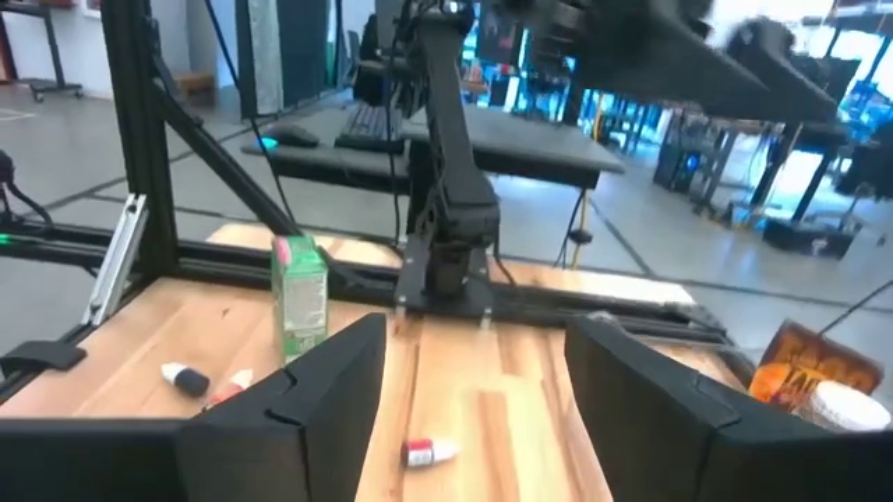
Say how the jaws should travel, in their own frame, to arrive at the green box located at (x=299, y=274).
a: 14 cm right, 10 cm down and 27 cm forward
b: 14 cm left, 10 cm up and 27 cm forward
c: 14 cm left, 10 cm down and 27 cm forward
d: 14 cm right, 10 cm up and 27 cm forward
c
